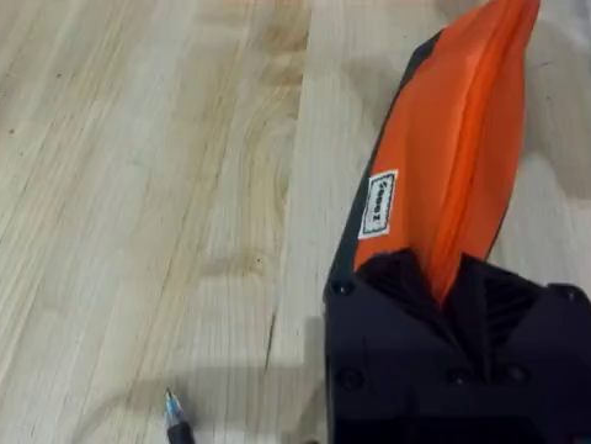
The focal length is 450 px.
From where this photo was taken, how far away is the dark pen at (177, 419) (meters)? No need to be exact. 0.23
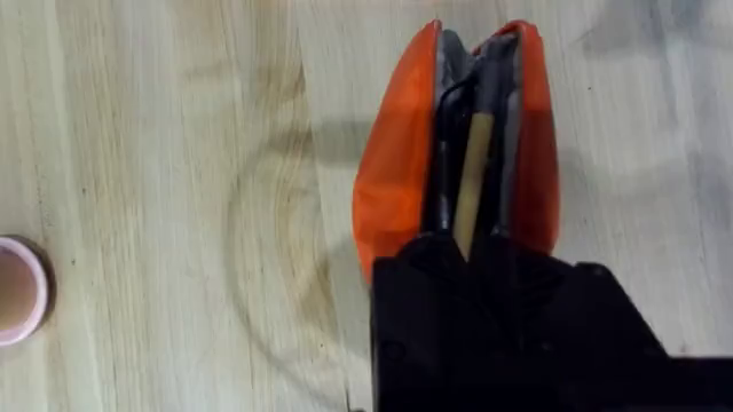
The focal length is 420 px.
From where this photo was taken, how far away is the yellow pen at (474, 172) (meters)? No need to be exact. 0.19
